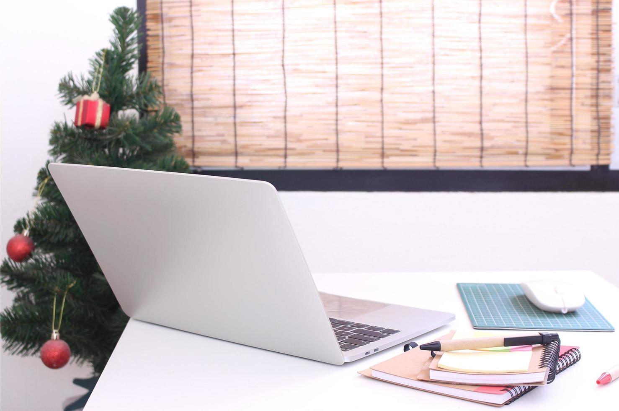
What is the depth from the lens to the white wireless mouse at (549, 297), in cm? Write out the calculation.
Opposite edges: (522, 291), (585, 299)
Actual size parallel to the image plane: about 11.0 cm
Apparent size = sqrt((585 - 522)^2 + (299 - 291)^2) = 64 px
Focal length: about 550 px
Distance from the camera = focal length * actual size / apparent size = 550 * 11.0 / 64 = 94.5 cm
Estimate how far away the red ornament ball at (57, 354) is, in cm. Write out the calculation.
Opposite edges: (40, 353), (71, 354)
Actual size parallel to the image plane: about 6.9 cm
Apparent size = sqrt((71 - 40)^2 + (354 - 353)^2) = 31 px
Distance from the camera = focal length * actual size / apparent size = 550 * 6.9 / 31 = 122.4 cm
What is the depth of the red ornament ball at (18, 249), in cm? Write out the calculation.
Opposite edges: (20, 233), (20, 262)
Actual size parallel to the image plane: about 7.2 cm
Apparent size = 262 - 233 = 29 px
Distance from the camera = focal length * actual size / apparent size = 550 * 7.2 / 29 = 136.6 cm
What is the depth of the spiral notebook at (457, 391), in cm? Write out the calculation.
Opposite edges: (360, 373), (573, 365)
Actual size parallel to the image plane: about 25.5 cm
Apparent size = sqrt((573 - 360)^2 + (373 - 365)^2) = 213 px
Distance from the camera = focal length * actual size / apparent size = 550 * 25.5 / 213 = 65.8 cm
